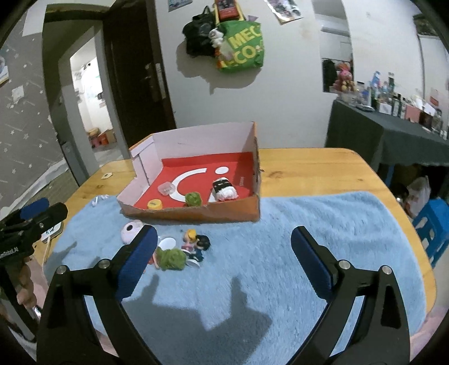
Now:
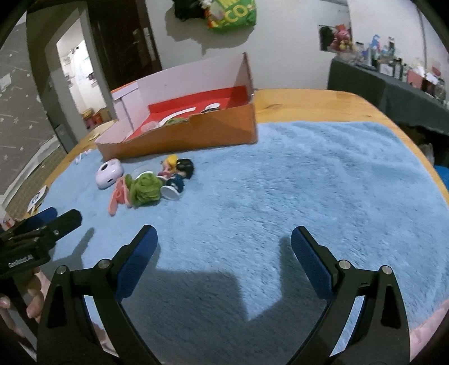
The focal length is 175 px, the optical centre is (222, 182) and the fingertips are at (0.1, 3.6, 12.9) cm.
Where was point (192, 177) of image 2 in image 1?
[209, 249]
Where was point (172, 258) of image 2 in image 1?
[198, 311]
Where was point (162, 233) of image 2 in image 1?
[188, 293]
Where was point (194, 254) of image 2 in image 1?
[213, 309]
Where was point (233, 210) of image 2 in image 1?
[239, 279]
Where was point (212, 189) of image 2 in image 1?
[224, 262]
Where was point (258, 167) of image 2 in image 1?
[259, 245]
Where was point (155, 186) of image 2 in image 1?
[182, 259]
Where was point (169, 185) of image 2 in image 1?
[192, 259]
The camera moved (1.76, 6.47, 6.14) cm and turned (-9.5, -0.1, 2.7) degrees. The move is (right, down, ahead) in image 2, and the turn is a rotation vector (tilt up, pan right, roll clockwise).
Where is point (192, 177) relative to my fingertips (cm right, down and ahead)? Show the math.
In image 1: (209, 249)
Lens distortion: too large to triangulate
Depth ~ 19.5 cm
Right of the camera = (x - centre x) * depth / focal length = (192 - 222) * 19.5 / 175 = -3.3 cm
Down from the camera = (y - centre y) * depth / focal length = (177 - 182) * 19.5 / 175 = -0.6 cm
From the fingertips = (right, down, depth) - fingertips = (-3.3, -0.6, 19.5) - (0.1, 3.6, 12.9) = (-3.4, -4.2, 6.6) cm
Would the fingertips close on that exact spot? no
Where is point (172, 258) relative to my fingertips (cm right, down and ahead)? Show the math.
In image 1: (198, 311)
Lens distortion: large, but it has little effect on this depth
Corrected for the turn = (198, 311) rotated by (9.5, 0.1, -2.7) degrees = (206, 272)
Shift in x = 206 - 172 = 34 px
Pixels from centre = 206 - 222 = -16 px
Depth = (focal length * move right - pixels from centre * move ahead) / shift = (175 * 1.76 - (-16) * 6.14) / 34 = (308 - (-98.24)) / 34 = 406.24 / 34 = 11.9 cm
Right of the camera ~ -3.8 cm
Down from the camera ~ 5.7 cm
From the fingertips = (right, down, depth) - fingertips = (-3.8, 5.7, 11.9) - (0.1, 3.6, 12.9) = (-3.9, 2.1, -1.0) cm
Would the fingertips close on that exact spot? maybe
